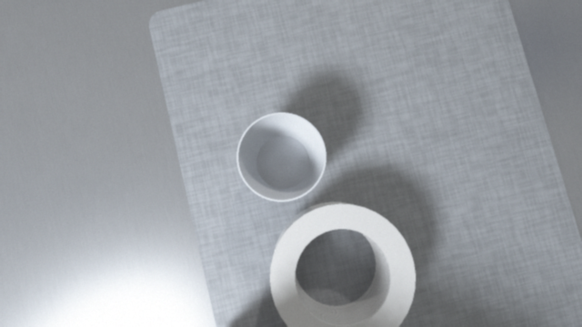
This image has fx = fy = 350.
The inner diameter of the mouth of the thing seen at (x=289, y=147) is 7 centimetres.
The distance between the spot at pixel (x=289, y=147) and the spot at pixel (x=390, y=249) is 13 centimetres.
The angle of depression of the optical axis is 86 degrees.
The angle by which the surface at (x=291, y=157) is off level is 0 degrees.
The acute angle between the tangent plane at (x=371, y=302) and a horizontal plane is 90 degrees.
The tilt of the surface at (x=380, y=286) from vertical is 0 degrees.
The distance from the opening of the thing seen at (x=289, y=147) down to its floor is 5 centimetres.
